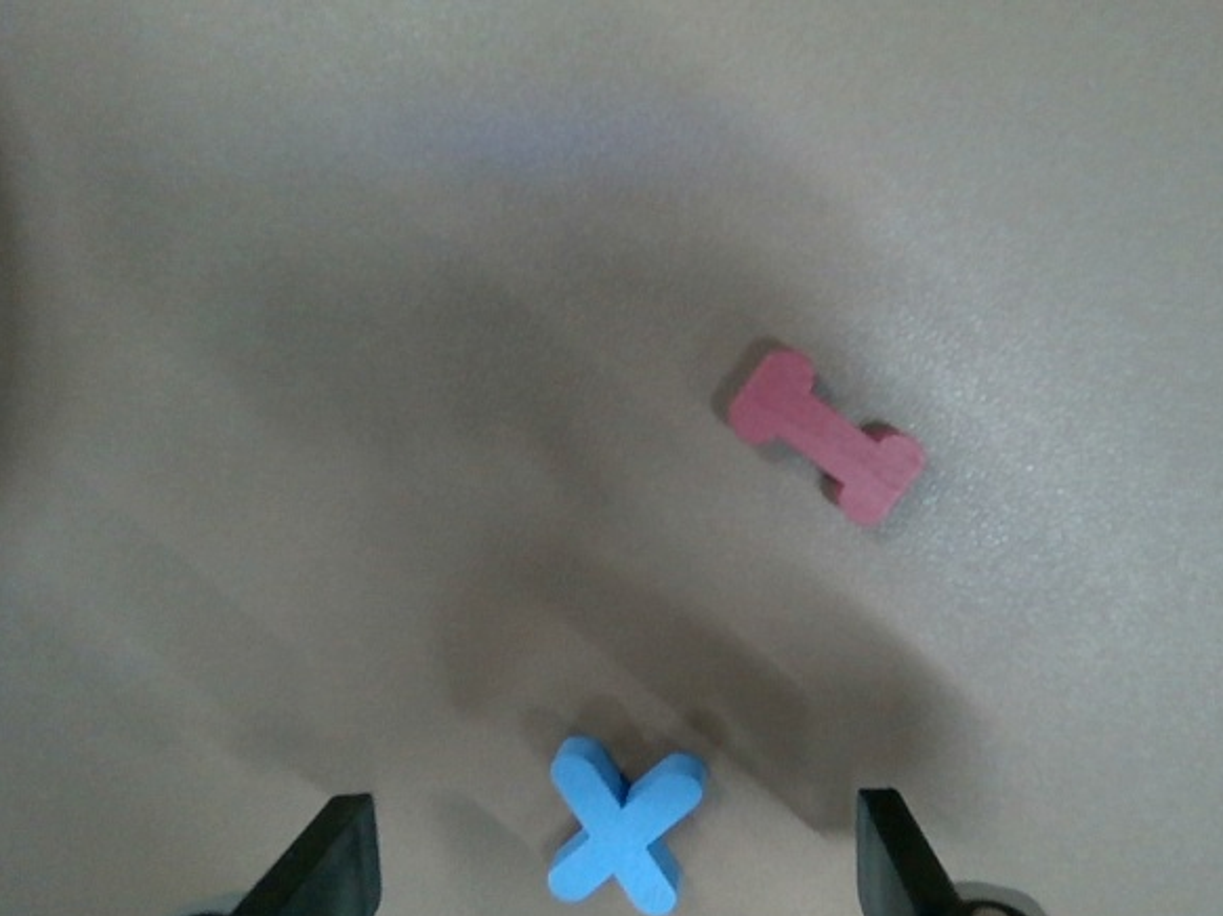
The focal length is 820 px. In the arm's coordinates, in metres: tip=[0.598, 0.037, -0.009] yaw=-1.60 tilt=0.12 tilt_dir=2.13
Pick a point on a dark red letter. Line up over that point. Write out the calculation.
Dark red letter: pixel (824, 438)
Where the gripper would land: (619, 803)
Gap right in the picture ~ 0.039 m
Gap up in the picture ~ 0.075 m
Picture right, in the arm's axes = (cos(yaw), sin(yaw)) = (cos(-1.60), sin(-1.60)) = (-0.029, -1.000)
Picture up, in the arm's axes = (-sin(yaw), cos(yaw)) = (1.000, -0.029)
Move = gap right * picture right + gap up * picture up = 0.039 * (-0.029, -1.000) + 0.075 * (1.000, -0.029) = (0.074, -0.041) m
Goal = tip + move = (0.598, 0.037) + (0.074, -0.041) = (0.672, -0.004) m
Distance to move = sqrt(0.074**2 + (-0.041)**2) = 0.085 m
Already lined up (within 0.02 m)? 0.085 >= 0.02, so no
